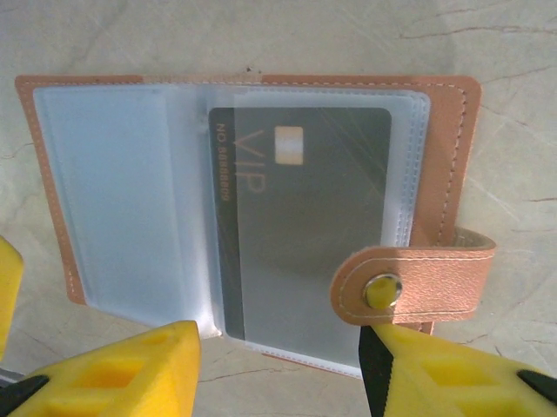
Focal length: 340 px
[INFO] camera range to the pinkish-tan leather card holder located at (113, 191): 12.4 cm
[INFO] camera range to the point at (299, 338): 12.1 cm
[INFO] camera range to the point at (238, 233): 11.5 cm
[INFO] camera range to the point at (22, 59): 13.5 cm
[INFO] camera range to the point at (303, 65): 9.9 cm
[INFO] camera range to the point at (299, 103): 9.5 cm
